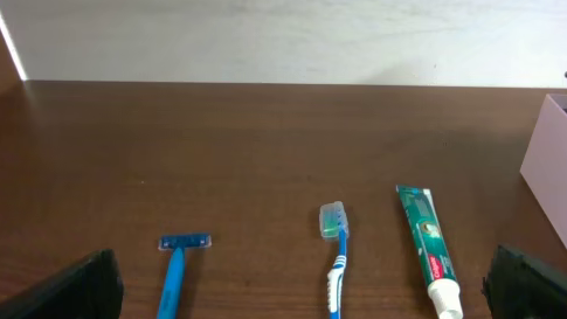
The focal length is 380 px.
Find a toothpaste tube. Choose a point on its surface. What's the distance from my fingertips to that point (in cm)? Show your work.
Where the fingertips would meet: pixel (304, 267), depth ≈ 9.5 cm
Toothpaste tube: pixel (442, 285), depth ≈ 26.6 cm
Ahead = object depth − fingertip depth = 26.6 − 9.5 = 17.1 cm
Right of the fingertips ≈ 9.6 cm
Down from the fingertips ≈ 7.4 cm
Straight-line distance = √(ahead² + right² + down²) = √(17.1² + 9.6² + 7.4²) = 21.0 cm
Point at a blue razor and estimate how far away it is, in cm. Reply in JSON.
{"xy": [178, 242], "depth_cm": 32.6}
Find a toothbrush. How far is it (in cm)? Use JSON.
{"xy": [333, 219], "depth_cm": 34.1}
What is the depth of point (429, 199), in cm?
36.2
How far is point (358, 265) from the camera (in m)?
0.308
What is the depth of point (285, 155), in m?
0.450
